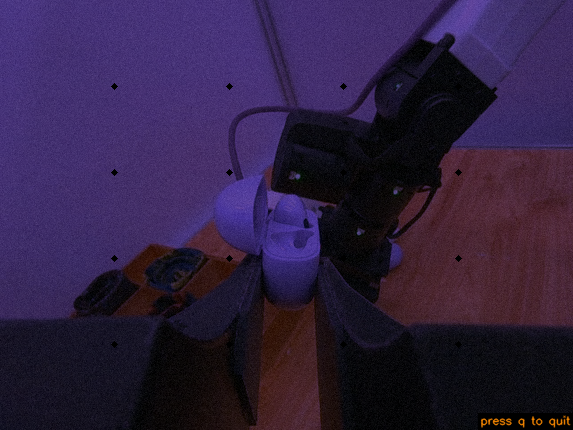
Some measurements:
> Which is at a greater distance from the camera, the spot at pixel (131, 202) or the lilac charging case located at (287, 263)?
the spot at pixel (131, 202)
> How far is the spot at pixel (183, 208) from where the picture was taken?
75.0 centimeters
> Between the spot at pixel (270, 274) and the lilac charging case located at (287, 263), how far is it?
0.8 centimeters
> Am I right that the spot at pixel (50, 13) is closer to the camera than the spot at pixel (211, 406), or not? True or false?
false
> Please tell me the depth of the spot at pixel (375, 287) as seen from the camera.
35.7 centimeters
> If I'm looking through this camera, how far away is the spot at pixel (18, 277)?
53.3 centimeters
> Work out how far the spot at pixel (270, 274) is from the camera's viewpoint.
11.6 centimeters
